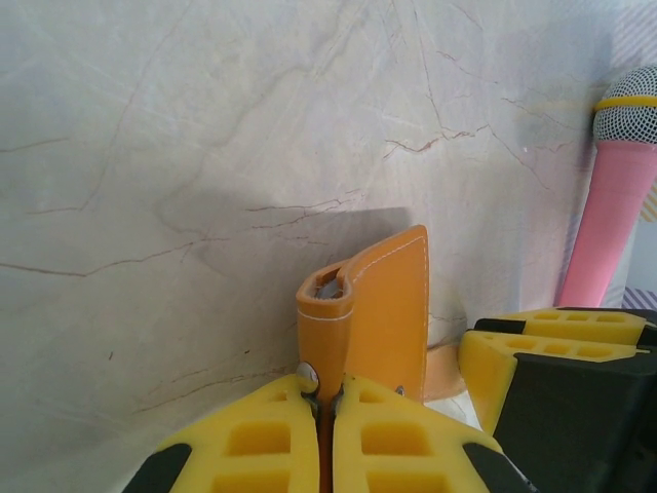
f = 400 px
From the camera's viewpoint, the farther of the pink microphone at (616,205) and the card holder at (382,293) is the pink microphone.
